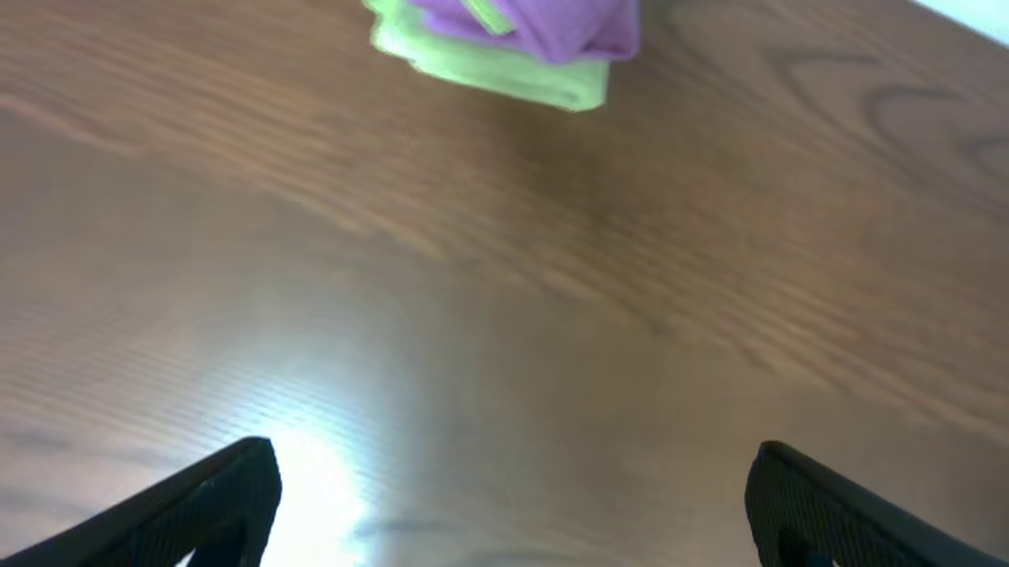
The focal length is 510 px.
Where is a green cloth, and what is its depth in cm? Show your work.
Pixel: (502, 71)
Edge pixels: (377, 25), (604, 95)
Apparent size = sqrt((604 - 377)^2 + (95 - 25)^2) = 238 px
Actual size ≈ 16.6 cm
Depth = focal length * actual size / apparent size = 510 * 16.6 / 238 = 35.6 cm
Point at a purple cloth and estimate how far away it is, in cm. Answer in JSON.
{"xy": [569, 30], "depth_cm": 30.5}
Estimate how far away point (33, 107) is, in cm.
33.5
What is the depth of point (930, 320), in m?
0.446
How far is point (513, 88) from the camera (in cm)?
36.5
